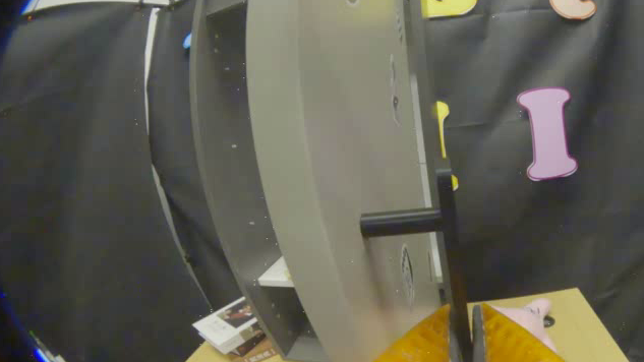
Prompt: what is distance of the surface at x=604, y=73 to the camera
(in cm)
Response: 63.3 cm

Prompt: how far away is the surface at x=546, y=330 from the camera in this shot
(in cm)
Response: 59.6 cm

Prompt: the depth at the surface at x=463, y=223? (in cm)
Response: 90.9 cm

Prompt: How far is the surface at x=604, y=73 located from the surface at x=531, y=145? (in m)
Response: 0.357 m

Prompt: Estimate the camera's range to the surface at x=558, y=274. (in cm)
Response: 82.1 cm

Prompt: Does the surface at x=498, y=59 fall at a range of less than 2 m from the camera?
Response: yep

